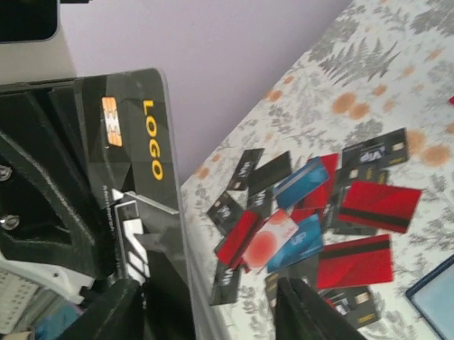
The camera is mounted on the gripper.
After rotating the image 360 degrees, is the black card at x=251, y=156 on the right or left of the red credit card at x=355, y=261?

left

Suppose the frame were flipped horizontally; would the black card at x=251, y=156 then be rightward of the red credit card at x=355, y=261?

yes

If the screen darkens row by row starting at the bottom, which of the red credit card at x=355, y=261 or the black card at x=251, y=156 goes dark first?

the red credit card

